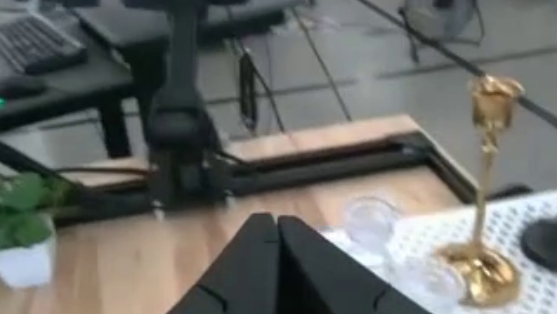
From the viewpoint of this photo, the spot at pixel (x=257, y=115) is six feet away.
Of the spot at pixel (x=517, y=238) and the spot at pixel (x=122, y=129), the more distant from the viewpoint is the spot at pixel (x=122, y=129).
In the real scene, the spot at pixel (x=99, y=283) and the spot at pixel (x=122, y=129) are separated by two feet, point to point.
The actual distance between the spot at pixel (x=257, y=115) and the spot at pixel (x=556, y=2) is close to twelve feet.
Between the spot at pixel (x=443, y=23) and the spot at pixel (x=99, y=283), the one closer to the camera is the spot at pixel (x=99, y=283).
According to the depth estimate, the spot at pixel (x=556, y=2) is fifteen feet from the camera.
